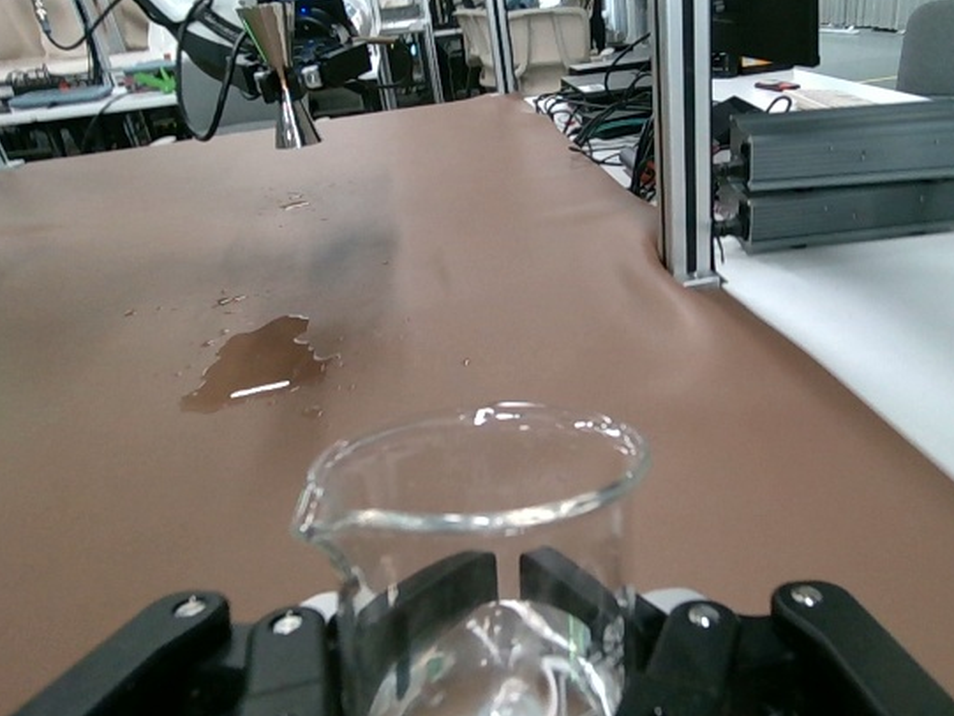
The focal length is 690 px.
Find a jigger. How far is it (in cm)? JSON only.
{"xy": [267, 23], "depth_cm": 57.1}
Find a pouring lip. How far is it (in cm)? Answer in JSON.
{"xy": [482, 522], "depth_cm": 10.0}
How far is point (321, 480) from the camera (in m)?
0.121
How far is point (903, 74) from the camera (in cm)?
186.1
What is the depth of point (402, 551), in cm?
10.2
